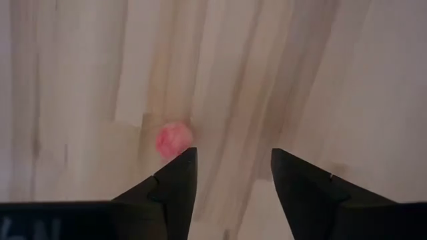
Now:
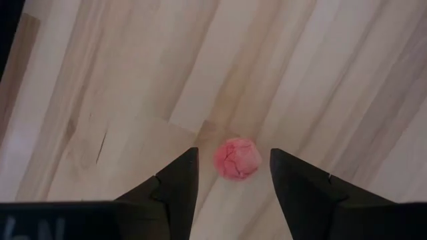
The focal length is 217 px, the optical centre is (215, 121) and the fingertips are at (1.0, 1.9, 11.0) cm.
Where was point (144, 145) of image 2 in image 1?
[100, 145]
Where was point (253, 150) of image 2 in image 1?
[184, 131]
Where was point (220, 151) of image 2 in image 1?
[159, 136]
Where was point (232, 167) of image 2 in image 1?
[167, 148]
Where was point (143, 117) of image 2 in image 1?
[92, 122]
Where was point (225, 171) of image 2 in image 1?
[164, 153]
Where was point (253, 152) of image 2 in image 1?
[184, 132]
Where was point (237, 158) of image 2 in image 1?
[170, 139]
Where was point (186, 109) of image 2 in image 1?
[125, 107]
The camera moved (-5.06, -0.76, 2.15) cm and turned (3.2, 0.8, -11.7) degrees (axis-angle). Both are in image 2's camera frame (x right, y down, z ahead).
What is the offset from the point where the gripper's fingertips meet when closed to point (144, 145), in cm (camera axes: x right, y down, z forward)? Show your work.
In image 1: (100, 145)
Lens distortion: small
With the camera's turn undone = (100, 145) rotated by (-3.2, -0.8, 11.7) degrees = (92, 133)
Disparity in x = 92 − 144 = -52 px
Pixels from centre = 92 − 215 = -123 px
Depth = (focal length × move right − pixels from centre × move ahead) ÷ disparity = (217 × (-5.06) − (-123) × 2.15) ÷ (-52) = (-1098.02 − (-264.45)) ÷ (-52) = -833.57 ÷ (-52) = 16.0 cm
Right of the camera = (x − centre x) × depth ÷ focal length = (144 − 215) × 16.0 ÷ 217 = -5.2 cm
Down from the camera = (y − centre y) × depth ÷ focal length = (145 − 121) × 16.0 ÷ 217 = 1.8 cm
Offset = (right, down, depth) − fingertips = (-5.2, 1.8, 16.0) − (1.0, 1.9, 11.0) = (-6.2, -0.1, 5.0) cm
Is that point where the fingertips would close? no
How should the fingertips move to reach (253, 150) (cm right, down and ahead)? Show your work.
In image 1: (184, 131)
Lens distortion: small
With the camera's turn undone = (184, 131) rotated by (-3.2, -0.8, 11.7) degrees = (178, 136)
Disparity in x = 178 − 253 = -75 px
Pixels from centre = 178 − 215 = -37 px
Depth = (focal length × move right − pixels from centre × move ahead) ÷ disparity = (217 × (-5.06) − (-37) × 2.15) ÷ (-75) = (-1098.02 − (-79.55)) ÷ (-75) = -1018.47 ÷ (-75) = 13.6 cm
Right of the camera = (x − centre x) × depth ÷ focal length = (253 − 215) × 13.6 ÷ 217 = 2.4 cm
Down from the camera = (y − centre y) × depth ÷ focal length = (150 − 121) × 13.6 ÷ 217 = 1.8 cm
Offset = (right, down, depth) − fingertips = (2.4, 1.8, 13.6) − (1.0, 1.9, 11.0) = (1.4, -0.1, 2.6) cm
Is that point where the fingertips would close? no
